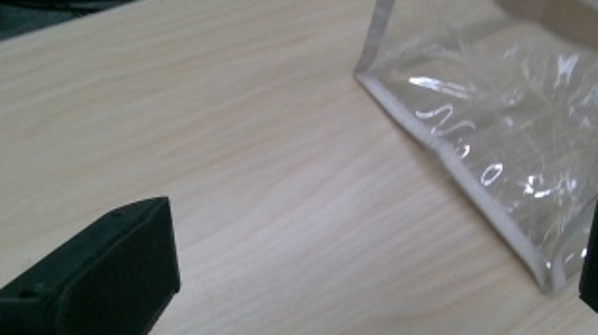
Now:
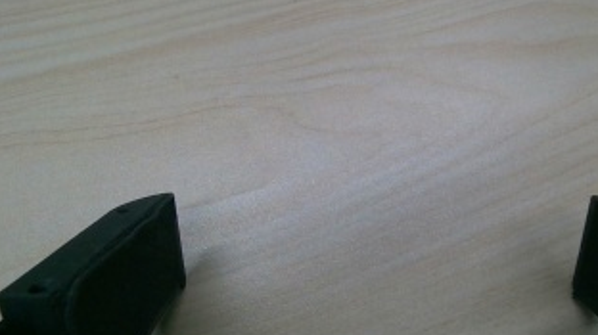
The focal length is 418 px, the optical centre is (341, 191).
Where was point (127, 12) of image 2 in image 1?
out of view
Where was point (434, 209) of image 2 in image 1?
out of view
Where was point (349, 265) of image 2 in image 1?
out of view
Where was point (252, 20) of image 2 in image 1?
out of view
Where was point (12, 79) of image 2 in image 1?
out of view
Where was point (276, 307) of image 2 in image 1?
out of view
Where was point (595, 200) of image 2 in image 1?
on the gripper
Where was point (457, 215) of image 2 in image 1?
out of view
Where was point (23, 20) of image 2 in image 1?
out of view
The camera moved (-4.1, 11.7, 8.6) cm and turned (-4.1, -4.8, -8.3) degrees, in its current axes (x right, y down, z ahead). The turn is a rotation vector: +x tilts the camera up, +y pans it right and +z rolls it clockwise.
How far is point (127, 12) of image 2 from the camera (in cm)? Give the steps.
In image 1: out of view, so can't triangulate
Depth ≈ 14.2 cm
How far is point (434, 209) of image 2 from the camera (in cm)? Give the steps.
In image 1: out of view, so can't triangulate
Depth ≈ 10.9 cm
